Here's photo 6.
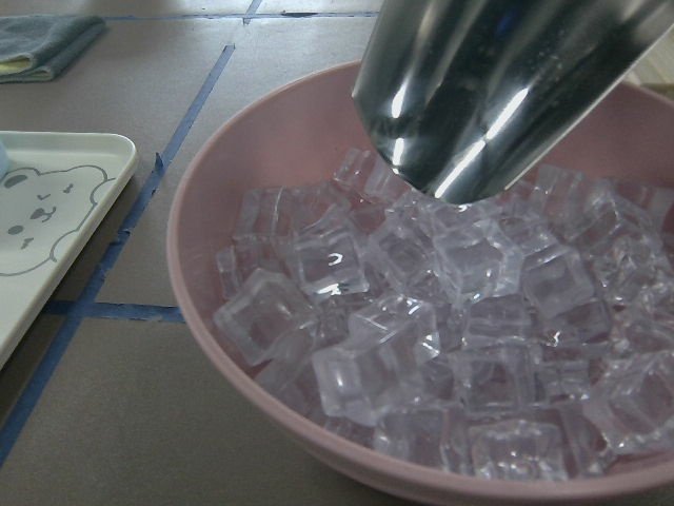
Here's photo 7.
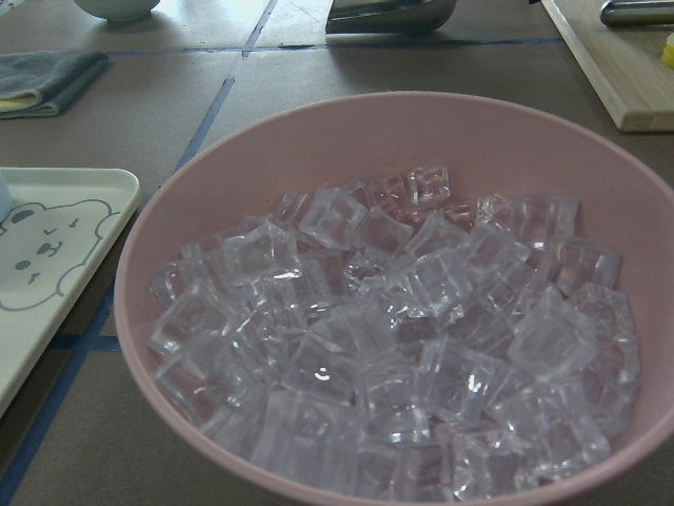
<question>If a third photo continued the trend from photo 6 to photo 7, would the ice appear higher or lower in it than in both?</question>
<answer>higher</answer>
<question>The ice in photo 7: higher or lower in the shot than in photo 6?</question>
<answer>higher</answer>
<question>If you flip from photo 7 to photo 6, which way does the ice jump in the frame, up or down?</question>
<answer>down</answer>
